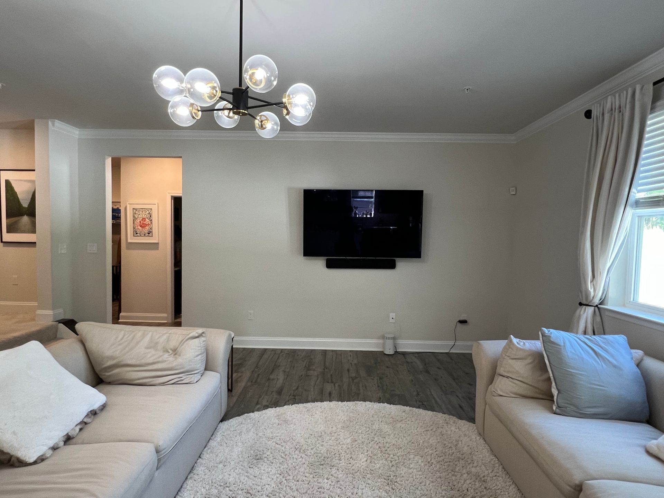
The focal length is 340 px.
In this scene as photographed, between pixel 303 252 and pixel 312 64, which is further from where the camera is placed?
pixel 303 252

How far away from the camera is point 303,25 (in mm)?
2074

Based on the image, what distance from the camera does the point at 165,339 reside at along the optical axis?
2.30m

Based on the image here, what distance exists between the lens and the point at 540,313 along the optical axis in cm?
358

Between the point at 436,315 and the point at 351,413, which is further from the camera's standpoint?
the point at 436,315

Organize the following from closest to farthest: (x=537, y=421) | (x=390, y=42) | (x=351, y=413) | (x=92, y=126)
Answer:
(x=537, y=421), (x=390, y=42), (x=351, y=413), (x=92, y=126)

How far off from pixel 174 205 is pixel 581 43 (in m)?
5.37

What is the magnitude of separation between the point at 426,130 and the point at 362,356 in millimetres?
2805

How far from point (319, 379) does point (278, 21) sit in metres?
2.98

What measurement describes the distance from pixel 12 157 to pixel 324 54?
4578 mm

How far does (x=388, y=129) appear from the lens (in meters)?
4.03

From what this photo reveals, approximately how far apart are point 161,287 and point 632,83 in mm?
6042

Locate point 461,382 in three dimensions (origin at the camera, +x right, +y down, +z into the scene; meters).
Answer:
(1.28, 1.32, 3.39)

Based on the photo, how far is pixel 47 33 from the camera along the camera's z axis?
7.11 feet

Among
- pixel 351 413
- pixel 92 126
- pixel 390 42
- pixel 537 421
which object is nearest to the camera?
pixel 537 421

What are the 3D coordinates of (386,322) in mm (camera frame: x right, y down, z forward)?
(683, 932, 4320)

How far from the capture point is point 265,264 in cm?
431

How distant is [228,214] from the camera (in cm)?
430

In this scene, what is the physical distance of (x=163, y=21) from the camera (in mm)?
2043

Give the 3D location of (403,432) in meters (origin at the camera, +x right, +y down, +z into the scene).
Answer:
(0.52, 1.32, 2.47)

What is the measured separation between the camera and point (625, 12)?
6.22ft

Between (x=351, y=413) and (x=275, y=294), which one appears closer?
(x=351, y=413)

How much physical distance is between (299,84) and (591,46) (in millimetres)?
1991
